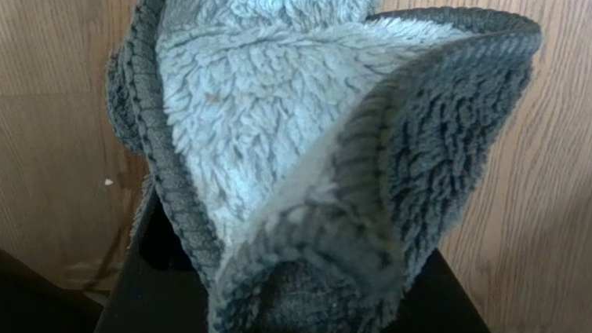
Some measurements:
Q1. Estimate the distance that separates the surface at (x=535, y=261) and the surface at (x=567, y=171). [mm] Reply in plain English.
A1. The surface at (x=535, y=261) and the surface at (x=567, y=171) sit about 110 mm from each other.

Q2. Please compute the straight-line distance between the surface at (x=97, y=37) and the surface at (x=574, y=282). [mm] Reply in plain English.
A2. Measured in 3D, the distance from the surface at (x=97, y=37) to the surface at (x=574, y=282) is 564 mm.

Q3. What distance separates the surface at (x=111, y=257) from the surface at (x=503, y=232) (mm)? Reply in plain English.
A3. Taking depth into account, the surface at (x=111, y=257) and the surface at (x=503, y=232) are 410 mm apart.

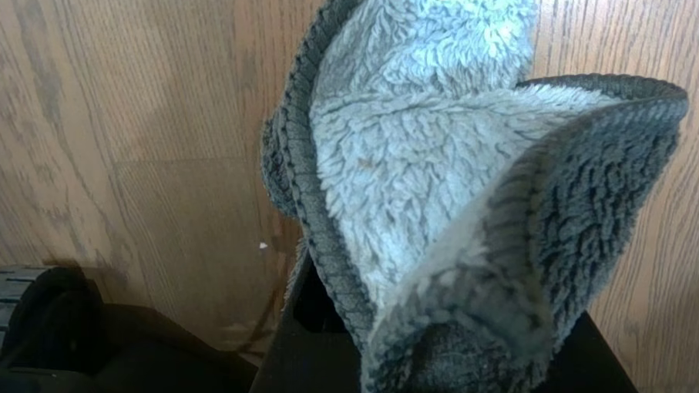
Q4. Estimate the distance that separates the surface at (x=62, y=68) and the surface at (x=78, y=132). [mm] Reply in plain English.
A4. The surface at (x=62, y=68) and the surface at (x=78, y=132) sit about 57 mm from each other.

Q5. Please compute the straight-line distance between the surface at (x=112, y=127) and the surface at (x=117, y=327). [mm] Reply in plain English.
A5. Measured in 3D, the distance from the surface at (x=112, y=127) to the surface at (x=117, y=327) is 225 mm.

Q6. What distance separates the surface at (x=253, y=303) from the surface at (x=38, y=199) (mm)? Reply in plain English.
A6. Taking depth into account, the surface at (x=253, y=303) and the surface at (x=38, y=199) are 231 mm apart.

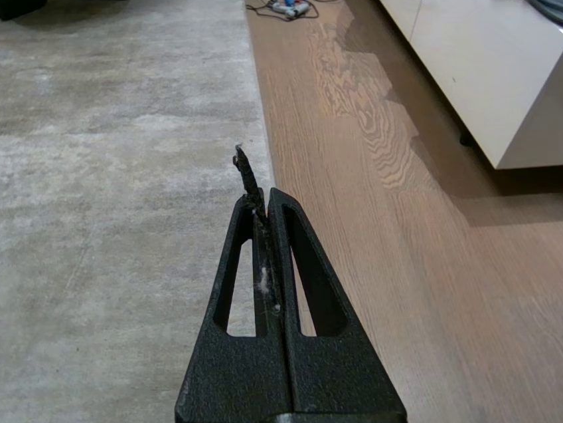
Q7. Estimate the distance that separates the surface at (x=182, y=201) and the surface at (x=442, y=416). [mm] Reply in plain English.
A7. The surface at (x=182, y=201) and the surface at (x=442, y=416) sit about 690 mm from each other.

Q8. Please compute the straight-line distance between the surface at (x=274, y=29) and the surface at (x=520, y=6). [mm] Reply in plain English.
A8. Measured in 3D, the distance from the surface at (x=274, y=29) to the surface at (x=520, y=6) is 940 mm.

Q9. What distance separates the surface at (x=62, y=197) from the surface at (x=8, y=223) (mm)? Reply in plain English.
A9. Taking depth into account, the surface at (x=62, y=197) and the surface at (x=8, y=223) are 138 mm apart.

